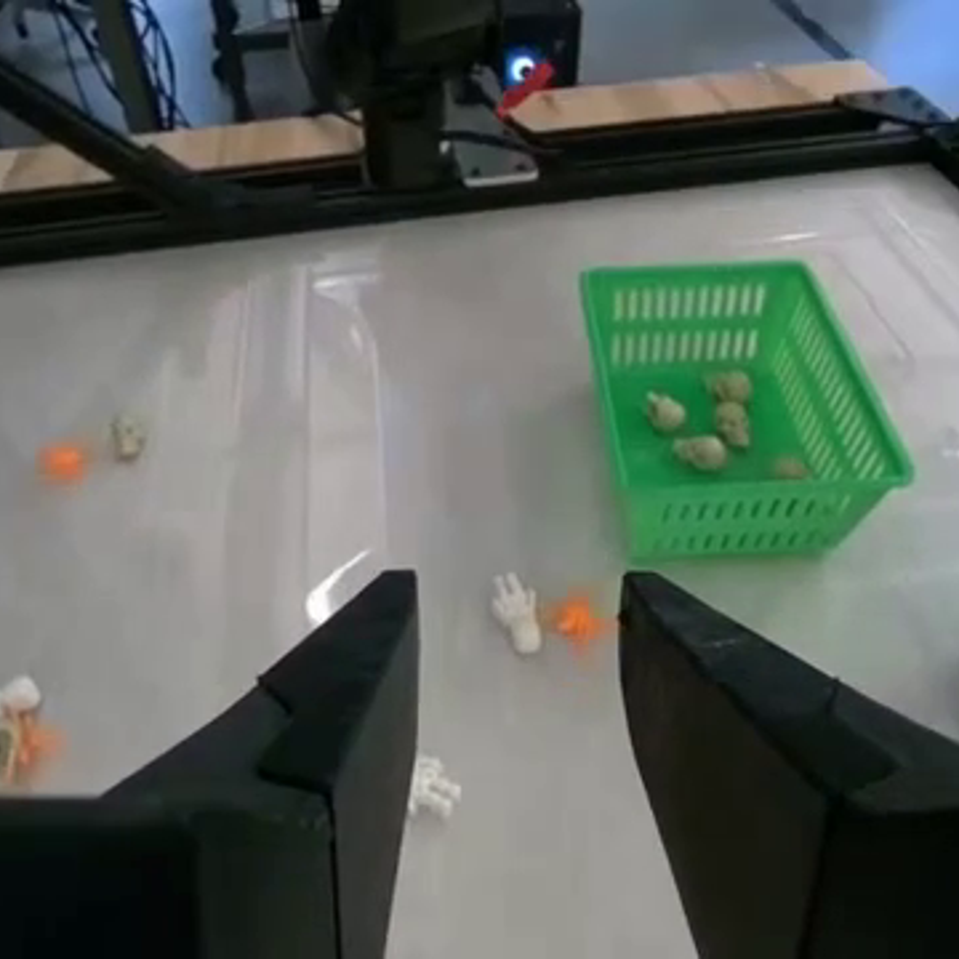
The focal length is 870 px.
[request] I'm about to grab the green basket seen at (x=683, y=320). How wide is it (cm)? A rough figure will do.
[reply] About 12 cm
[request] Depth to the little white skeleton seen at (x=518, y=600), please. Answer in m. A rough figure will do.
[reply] About 0.35 m
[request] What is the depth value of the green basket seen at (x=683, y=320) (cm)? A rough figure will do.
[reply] About 44 cm
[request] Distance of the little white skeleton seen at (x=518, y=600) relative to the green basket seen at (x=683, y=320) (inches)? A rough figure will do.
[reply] About 7 in
